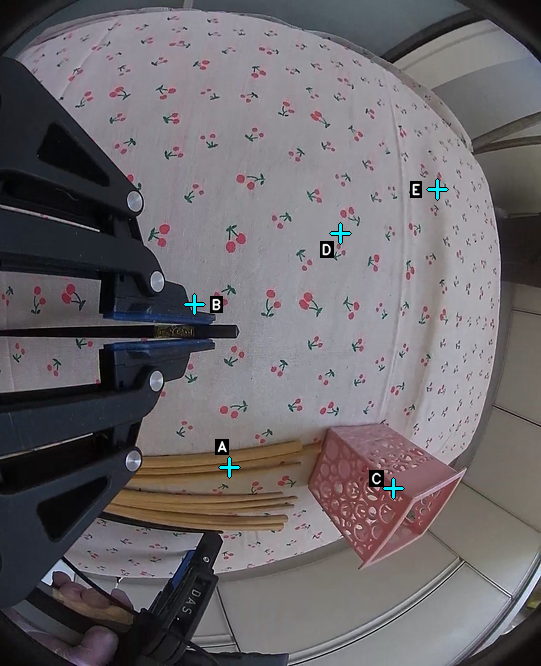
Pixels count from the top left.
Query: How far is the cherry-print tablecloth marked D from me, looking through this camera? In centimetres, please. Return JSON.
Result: {"result_cm": 17.2}
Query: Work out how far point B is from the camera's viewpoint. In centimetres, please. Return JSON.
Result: {"result_cm": 14.8}
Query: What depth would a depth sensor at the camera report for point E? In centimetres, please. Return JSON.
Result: {"result_cm": 19.6}
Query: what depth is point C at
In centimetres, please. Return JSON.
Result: {"result_cm": 12.4}
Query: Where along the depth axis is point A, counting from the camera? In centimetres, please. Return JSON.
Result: {"result_cm": 17.3}
